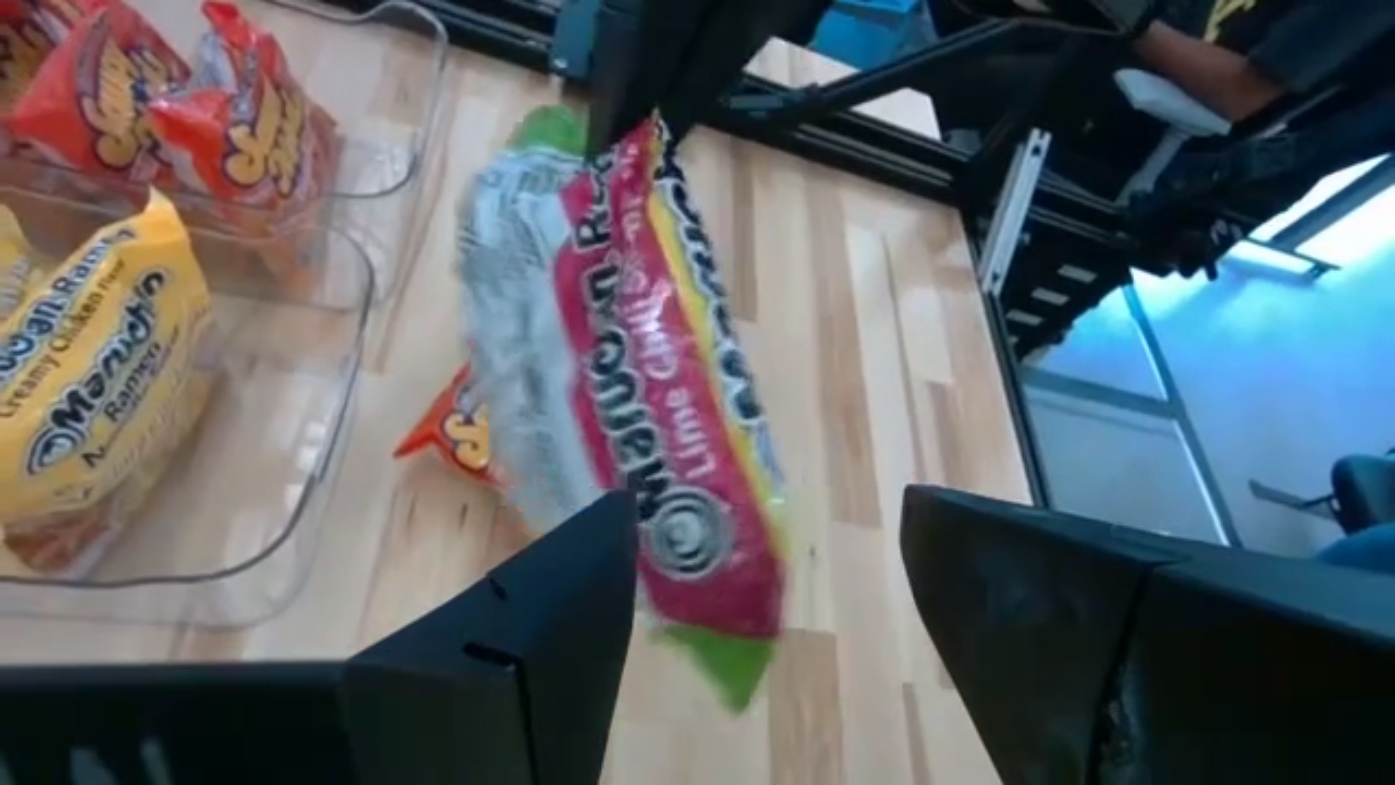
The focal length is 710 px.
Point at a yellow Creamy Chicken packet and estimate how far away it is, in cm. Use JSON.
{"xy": [103, 382], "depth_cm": 26.7}
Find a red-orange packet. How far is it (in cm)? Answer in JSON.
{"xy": [452, 426], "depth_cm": 37.0}
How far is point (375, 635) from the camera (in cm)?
34.3
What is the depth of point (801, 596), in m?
0.435
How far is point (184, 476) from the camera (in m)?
0.348
